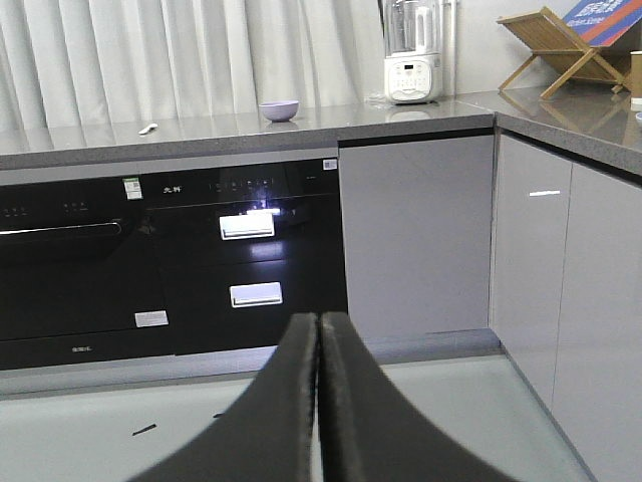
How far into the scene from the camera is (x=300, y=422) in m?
0.07

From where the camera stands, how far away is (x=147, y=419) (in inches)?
60.87

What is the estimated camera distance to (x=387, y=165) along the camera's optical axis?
1.47 meters

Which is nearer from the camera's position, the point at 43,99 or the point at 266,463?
the point at 266,463

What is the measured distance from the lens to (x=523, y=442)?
4.326 ft

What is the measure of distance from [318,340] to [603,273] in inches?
42.02

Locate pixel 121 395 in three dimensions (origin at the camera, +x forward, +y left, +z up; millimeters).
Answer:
(1674, 662, -569)

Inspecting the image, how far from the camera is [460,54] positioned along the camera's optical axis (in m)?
1.97

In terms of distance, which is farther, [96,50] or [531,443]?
[96,50]

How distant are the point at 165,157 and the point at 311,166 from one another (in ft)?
1.40

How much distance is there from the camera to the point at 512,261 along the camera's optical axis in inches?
56.89

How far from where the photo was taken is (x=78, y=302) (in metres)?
1.59

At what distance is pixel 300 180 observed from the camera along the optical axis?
4.876 ft

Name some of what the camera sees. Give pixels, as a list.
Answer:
- grey countertop (211, 126)

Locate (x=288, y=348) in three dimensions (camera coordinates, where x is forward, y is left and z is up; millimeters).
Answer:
(96, 6, -24)

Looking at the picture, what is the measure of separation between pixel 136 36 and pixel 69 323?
1093 mm

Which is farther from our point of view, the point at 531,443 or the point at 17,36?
the point at 17,36

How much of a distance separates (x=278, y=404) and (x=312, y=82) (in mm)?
2043
